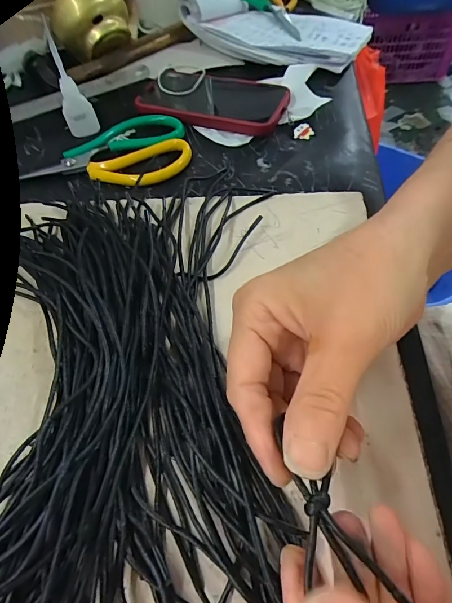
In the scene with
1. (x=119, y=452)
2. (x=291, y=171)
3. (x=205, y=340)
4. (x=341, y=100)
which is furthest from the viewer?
(x=341, y=100)

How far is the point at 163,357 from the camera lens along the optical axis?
23.9 cm

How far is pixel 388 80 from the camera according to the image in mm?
1962

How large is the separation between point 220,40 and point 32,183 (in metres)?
0.30

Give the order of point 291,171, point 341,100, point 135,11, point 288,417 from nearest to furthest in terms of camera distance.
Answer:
point 288,417
point 291,171
point 341,100
point 135,11

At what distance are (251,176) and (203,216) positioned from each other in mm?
95

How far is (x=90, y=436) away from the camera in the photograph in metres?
0.20

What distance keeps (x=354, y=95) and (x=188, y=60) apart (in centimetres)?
21.7

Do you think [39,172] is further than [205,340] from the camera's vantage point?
Yes

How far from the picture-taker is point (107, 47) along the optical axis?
489 mm

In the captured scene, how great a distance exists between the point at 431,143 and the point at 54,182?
1.74 meters

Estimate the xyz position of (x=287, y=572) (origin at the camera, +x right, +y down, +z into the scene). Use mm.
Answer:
(21, 93, 134)

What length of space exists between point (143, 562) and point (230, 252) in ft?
0.65

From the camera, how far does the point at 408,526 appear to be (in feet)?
0.61

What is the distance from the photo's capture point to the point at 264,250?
29.0cm

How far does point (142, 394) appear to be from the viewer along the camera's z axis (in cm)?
22.8

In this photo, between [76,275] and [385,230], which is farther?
[76,275]

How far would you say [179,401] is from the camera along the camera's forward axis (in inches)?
8.67

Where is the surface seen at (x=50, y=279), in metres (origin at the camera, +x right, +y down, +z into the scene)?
(-0.117, -0.015, 0.258)

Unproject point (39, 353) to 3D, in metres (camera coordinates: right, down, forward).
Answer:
(-0.122, 0.034, 0.255)

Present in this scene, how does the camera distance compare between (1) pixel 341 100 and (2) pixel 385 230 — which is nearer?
(2) pixel 385 230

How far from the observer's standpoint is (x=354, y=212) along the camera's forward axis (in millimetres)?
304

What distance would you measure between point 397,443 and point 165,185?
294mm
